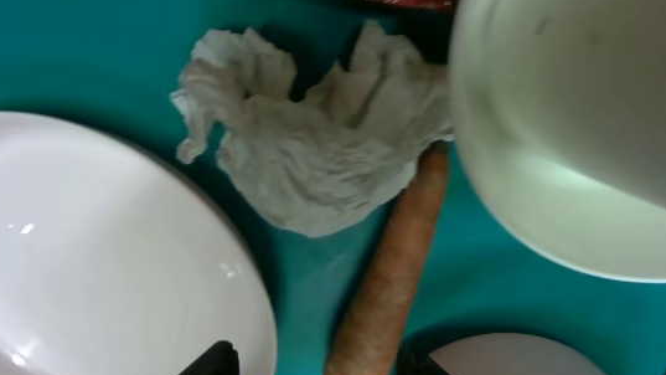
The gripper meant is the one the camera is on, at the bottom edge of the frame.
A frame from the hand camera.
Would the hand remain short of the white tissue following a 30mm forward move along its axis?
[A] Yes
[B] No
A
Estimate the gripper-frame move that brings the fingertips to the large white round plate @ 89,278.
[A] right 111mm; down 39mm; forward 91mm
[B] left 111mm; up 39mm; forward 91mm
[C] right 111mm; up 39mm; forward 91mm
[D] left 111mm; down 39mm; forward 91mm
D
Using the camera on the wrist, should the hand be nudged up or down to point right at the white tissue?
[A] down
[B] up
B
